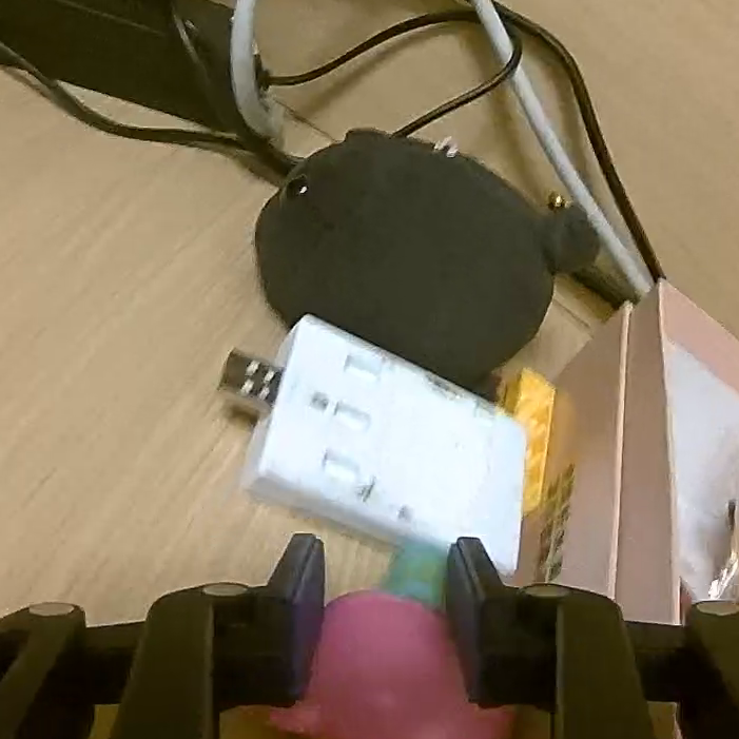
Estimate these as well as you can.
Teleop here, how wide is the white USB adapter at (373, 446) so I can set the jaws?
approximately 4.8 centimeters
I need to know which of the black power brick at (98, 36) and the white USB adapter at (373, 446) is farther from the camera.
the black power brick
